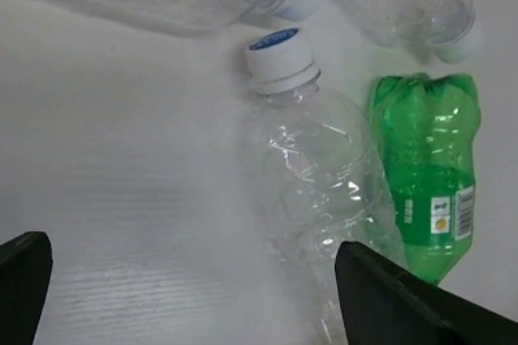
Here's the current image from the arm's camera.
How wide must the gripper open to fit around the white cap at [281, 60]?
My estimate is 2.9 centimetres.
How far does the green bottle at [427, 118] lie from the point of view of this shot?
I'd say 30.0 centimetres.
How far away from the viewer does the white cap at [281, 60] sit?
Maybe 23.5 centimetres.
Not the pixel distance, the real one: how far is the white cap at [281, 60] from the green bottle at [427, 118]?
Around 11.5 centimetres.
